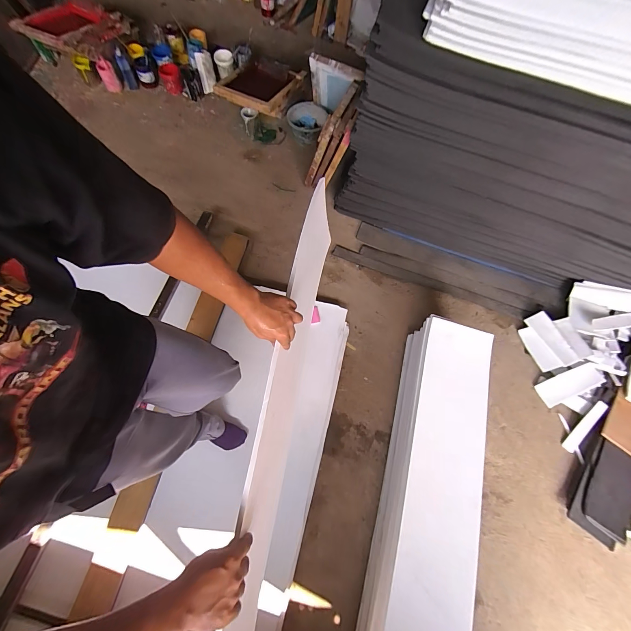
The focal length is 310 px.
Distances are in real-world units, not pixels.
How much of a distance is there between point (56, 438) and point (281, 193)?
1685 mm

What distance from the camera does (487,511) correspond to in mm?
1285

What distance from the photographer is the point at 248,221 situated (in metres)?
1.750

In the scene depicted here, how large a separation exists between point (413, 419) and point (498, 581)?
2.166 ft

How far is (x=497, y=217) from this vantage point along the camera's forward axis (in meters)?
1.391

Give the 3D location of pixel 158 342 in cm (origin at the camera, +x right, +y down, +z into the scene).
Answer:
(-32.6, 5.6, 63.7)

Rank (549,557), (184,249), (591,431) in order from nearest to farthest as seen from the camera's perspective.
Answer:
(184,249)
(549,557)
(591,431)

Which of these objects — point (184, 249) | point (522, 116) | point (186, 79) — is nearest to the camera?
point (184, 249)

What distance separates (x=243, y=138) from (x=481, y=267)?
1.556 meters

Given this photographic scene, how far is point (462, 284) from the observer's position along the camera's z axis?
5.308 feet

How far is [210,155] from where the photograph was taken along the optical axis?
5.949 ft

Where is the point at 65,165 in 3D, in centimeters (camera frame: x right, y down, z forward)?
(-19.0, -11.5, 23.3)

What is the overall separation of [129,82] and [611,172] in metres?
2.352

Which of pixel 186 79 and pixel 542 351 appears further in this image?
pixel 186 79

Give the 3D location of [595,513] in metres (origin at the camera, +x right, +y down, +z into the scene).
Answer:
(1.120, 0.791, 1.227)

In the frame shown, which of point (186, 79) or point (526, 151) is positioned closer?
point (526, 151)

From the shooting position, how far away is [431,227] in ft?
5.210

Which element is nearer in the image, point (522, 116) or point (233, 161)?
point (522, 116)

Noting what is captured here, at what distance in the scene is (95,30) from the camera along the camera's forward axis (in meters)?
1.614

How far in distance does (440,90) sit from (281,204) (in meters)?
0.976

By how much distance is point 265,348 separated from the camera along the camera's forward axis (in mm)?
1547

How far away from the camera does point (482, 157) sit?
1.200 m

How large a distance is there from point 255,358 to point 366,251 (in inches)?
32.70
